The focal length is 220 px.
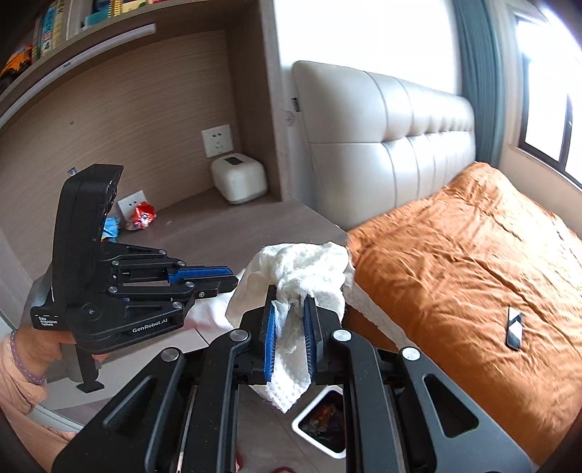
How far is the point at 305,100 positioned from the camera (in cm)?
58.3

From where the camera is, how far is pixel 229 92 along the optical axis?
0.521 m

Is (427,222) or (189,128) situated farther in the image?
(427,222)

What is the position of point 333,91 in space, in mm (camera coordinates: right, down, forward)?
(127, -436, 550)

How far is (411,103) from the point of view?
0.700 metres

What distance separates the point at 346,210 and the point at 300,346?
0.653m

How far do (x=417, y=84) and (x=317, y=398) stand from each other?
1380 millimetres

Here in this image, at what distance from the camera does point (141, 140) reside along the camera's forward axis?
45.7 centimetres

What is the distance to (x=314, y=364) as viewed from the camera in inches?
2.68

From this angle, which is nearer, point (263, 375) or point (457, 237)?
point (263, 375)

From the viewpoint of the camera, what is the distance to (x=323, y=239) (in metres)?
0.415

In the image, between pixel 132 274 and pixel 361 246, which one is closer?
pixel 132 274

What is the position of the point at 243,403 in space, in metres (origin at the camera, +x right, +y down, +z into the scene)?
(-0.212, 0.740, 0.787)

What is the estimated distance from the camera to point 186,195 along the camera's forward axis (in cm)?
61.4

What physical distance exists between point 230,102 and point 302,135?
0.836 ft

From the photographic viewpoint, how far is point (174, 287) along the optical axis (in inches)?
5.81

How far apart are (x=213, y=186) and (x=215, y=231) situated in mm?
247

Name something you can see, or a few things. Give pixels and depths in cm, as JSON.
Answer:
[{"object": "padded headboard", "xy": [393, 138], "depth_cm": 73.1}, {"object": "crumpled white paper towel", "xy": [302, 269], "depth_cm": 12.8}, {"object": "red snack bag", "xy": [142, 217], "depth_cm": 49.2}, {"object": "blue wrapper", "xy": [111, 229], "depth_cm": 46.6}]
